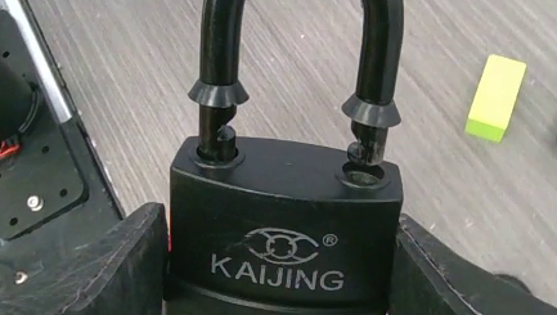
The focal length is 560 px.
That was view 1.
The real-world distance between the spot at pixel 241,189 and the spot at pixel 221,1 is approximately 0.040 m.
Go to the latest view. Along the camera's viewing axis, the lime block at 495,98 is 0.358 m out.
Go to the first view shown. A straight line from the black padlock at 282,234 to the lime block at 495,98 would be 0.278 m long.
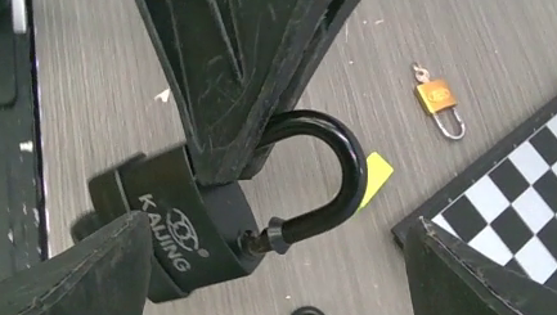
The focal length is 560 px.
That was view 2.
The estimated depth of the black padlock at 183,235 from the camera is 0.197 m.
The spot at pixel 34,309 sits 0.082 m from the camera.
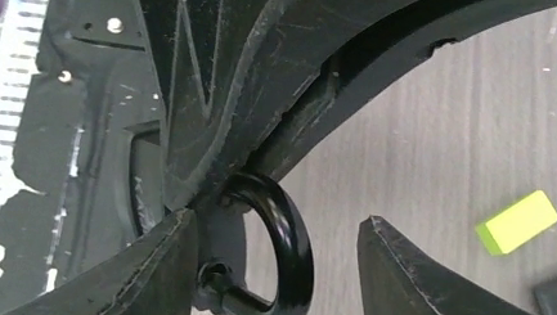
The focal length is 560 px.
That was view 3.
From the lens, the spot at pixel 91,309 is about 0.081 m away.
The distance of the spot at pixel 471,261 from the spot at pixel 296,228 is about 0.318 m.
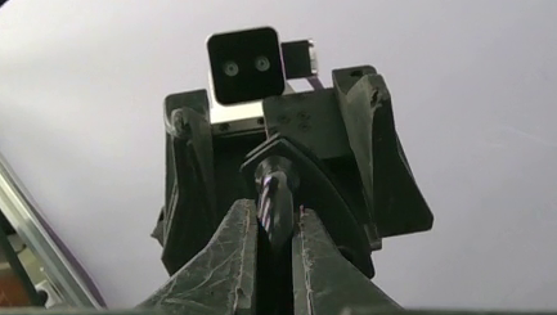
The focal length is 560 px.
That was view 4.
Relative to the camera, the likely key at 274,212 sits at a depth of 0.142 m.
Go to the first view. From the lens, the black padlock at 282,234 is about 0.125 m away.
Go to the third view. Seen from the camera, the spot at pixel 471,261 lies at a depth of 0.404 m.
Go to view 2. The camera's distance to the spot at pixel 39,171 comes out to 0.424 m.
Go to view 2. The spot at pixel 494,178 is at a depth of 0.523 m.
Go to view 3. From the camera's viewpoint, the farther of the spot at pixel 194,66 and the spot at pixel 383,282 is the spot at pixel 194,66.
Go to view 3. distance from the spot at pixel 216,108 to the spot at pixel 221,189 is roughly 0.024 m
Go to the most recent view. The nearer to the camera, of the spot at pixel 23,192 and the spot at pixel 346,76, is the spot at pixel 346,76.
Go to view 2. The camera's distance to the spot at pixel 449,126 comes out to 0.554 m.
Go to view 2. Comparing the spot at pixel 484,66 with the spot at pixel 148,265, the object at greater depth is the spot at pixel 484,66.
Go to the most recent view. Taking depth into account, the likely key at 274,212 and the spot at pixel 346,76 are 0.153 m apart.
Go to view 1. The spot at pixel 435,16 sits 0.416 m from the camera.
